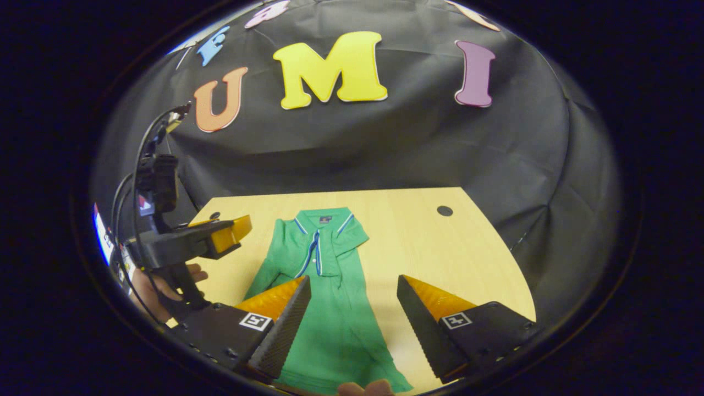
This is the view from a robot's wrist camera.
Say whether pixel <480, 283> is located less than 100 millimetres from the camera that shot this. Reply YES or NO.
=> NO
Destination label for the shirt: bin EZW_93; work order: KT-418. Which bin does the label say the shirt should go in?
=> Bin EZW_93
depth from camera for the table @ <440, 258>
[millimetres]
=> Roughly 362 millimetres from the viewpoint.
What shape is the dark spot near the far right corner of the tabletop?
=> Round
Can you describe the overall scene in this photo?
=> A green polo shirt is on a light wooden table, with a gripper's black and orange jaws in the foreground and another gripper at the left. Behind the table hangs a black cloth decorated with large colourful letters, including a yellow M. Part of a person's hand shows at the left.
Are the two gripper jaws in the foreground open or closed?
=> Open
